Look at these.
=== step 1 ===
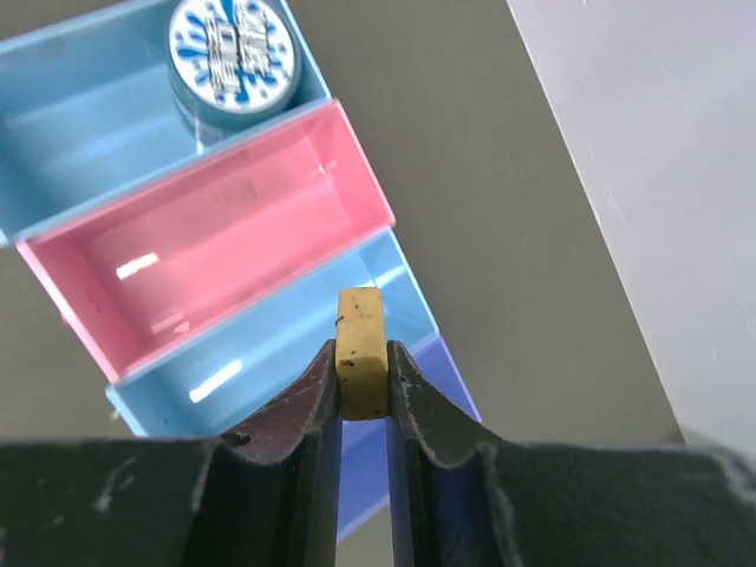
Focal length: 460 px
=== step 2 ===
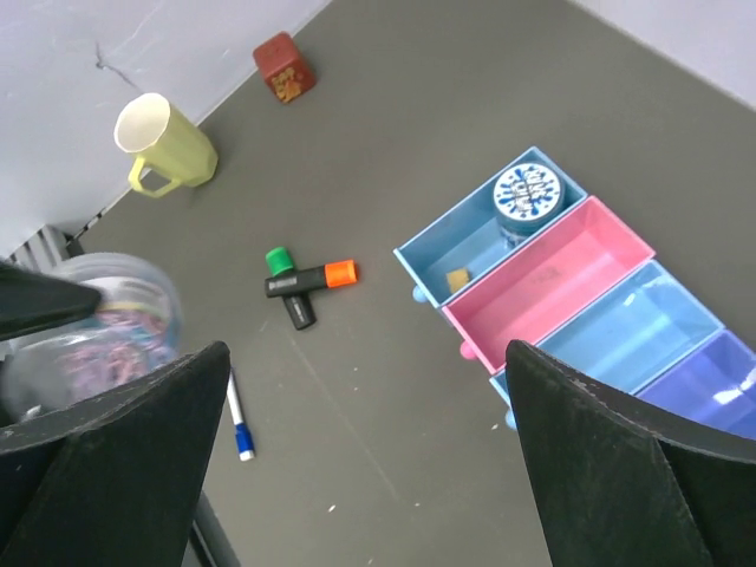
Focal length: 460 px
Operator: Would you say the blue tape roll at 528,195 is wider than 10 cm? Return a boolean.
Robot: False
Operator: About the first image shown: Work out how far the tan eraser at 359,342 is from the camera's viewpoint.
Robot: 12.9 cm
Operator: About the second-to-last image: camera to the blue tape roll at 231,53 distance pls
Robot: 22.3 cm
